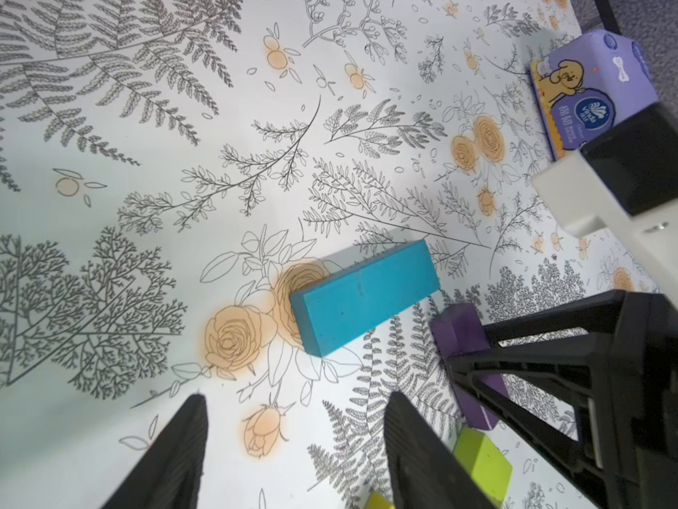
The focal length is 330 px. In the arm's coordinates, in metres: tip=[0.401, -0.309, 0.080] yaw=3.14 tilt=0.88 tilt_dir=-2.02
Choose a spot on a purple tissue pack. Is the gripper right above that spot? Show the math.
Purple tissue pack: at (594, 86)
Going straight down, the gripper lands at: (227, 382)
Error right in the picture ≈ 0.295 m
Error up in the picture ≈ 0.206 m
Picture right, in the arm's axes = (cos(yaw), sin(yaw)) = (cos(3.14), sin(3.14)) = (-1.000, 0.002)
Picture up, in the arm's axes = (-sin(yaw), cos(yaw)) = (-0.002, -1.000)
Move = error right * picture right + error up * picture up = 0.295 * (-1.000, 0.002) + 0.206 * (-0.002, -1.000) = (-0.295, -0.205) m
Target = tip + move = (0.401, -0.309) + (-0.295, -0.205) = (0.106, -0.514) m
Distance to move = sqrt((-0.295)^2 + (-0.205)^2) = 0.359 m
Lined up (within 0.02 m)? 0.359 >= 0.02, so no
